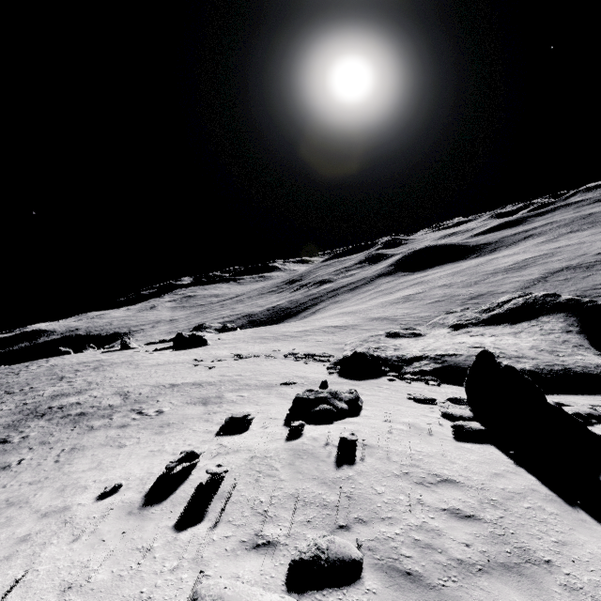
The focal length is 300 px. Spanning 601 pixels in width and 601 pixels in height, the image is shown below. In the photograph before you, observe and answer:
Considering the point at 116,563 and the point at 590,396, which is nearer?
the point at 116,563

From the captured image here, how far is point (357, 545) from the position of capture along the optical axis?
5094 mm

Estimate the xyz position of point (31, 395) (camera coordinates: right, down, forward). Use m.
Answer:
(-24.54, 8.69, 27.41)

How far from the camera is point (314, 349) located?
39.2 m

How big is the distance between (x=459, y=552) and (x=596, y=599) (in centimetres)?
171

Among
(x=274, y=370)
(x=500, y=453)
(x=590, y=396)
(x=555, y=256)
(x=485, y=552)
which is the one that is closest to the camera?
(x=485, y=552)

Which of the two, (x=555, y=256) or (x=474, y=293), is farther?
(x=555, y=256)

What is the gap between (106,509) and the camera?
22.9 feet

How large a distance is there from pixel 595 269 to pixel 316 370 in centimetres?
5932

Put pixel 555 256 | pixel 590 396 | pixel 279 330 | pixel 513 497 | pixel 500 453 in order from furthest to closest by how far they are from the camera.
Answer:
pixel 555 256 > pixel 279 330 > pixel 590 396 > pixel 500 453 > pixel 513 497

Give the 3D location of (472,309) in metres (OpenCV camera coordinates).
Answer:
(24.34, 1.26, 42.44)

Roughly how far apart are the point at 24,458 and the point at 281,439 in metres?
13.0

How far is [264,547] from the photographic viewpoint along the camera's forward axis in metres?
5.22

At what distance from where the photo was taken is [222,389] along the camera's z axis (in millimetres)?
20000

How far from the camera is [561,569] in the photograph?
4.70 metres

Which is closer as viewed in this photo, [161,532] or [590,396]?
[161,532]

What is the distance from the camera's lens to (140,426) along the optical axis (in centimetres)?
1475

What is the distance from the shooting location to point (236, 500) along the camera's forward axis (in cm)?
671

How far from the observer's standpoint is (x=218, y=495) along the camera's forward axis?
6.97m

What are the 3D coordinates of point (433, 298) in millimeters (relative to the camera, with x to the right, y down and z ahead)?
(30428, -538, 68812)

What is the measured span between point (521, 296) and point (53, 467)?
4618cm

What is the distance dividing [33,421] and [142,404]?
7848mm

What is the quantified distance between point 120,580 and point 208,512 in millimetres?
1959
